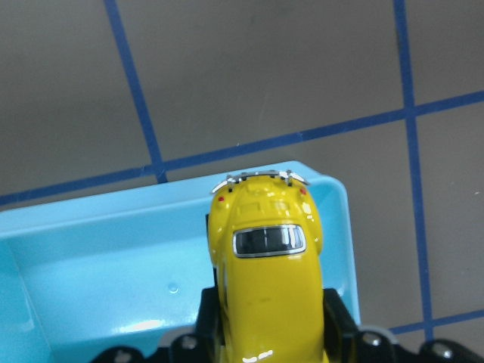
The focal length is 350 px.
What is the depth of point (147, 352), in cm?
37.4
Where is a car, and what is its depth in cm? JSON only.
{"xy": [265, 231], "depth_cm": 13.1}
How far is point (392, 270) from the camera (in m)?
0.36
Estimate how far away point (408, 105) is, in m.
0.32
